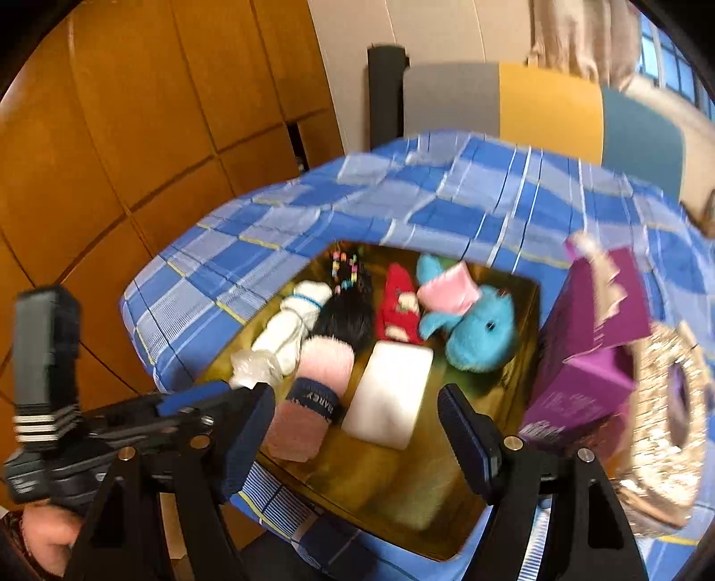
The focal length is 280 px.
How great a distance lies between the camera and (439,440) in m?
0.211

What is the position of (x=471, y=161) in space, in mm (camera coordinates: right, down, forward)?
(280, -366, 551)

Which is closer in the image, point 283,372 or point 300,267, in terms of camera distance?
point 283,372

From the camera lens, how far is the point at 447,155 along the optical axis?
60.9cm

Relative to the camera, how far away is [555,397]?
136mm

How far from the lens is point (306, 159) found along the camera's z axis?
3.815 ft

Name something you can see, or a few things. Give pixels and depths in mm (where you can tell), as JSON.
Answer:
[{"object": "pink fuzzy sock", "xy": [322, 371], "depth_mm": 242}, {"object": "blue plush", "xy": [478, 335], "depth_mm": 212}, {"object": "white foam block", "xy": [389, 393], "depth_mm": 230}, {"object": "purple box", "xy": [590, 358]}, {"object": "gold tray", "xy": [402, 492], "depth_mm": 186}]

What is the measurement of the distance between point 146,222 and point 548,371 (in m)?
0.999

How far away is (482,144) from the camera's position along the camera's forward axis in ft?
1.871

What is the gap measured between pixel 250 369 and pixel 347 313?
0.120 m

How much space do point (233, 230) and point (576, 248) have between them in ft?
2.230

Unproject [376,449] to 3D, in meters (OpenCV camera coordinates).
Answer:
(0.018, 0.118, 0.217)

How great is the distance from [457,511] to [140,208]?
1.005 metres

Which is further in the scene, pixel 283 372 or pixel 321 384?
pixel 283 372

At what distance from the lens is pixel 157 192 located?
65.3cm

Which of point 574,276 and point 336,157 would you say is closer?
point 574,276

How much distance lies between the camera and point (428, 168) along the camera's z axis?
594 mm

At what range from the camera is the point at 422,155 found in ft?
2.249
